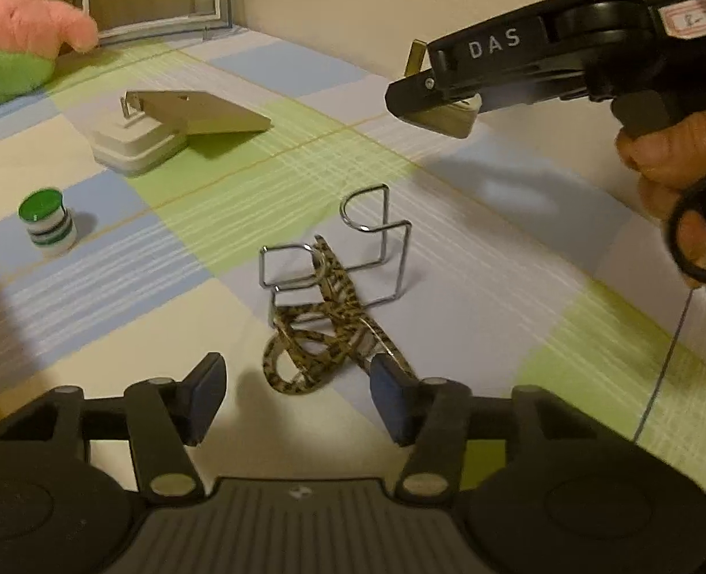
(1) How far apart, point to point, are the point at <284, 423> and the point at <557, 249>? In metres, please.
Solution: That's roughly 0.208 metres.
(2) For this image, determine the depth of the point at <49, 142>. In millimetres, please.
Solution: About 296 millimetres.
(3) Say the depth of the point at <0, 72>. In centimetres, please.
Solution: 30.1 centimetres or so.
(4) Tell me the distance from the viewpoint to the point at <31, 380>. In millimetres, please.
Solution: Roughly 164 millimetres from the viewpoint.
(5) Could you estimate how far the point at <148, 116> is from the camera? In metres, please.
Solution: Roughly 0.275 metres.
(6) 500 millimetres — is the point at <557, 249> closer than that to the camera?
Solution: yes
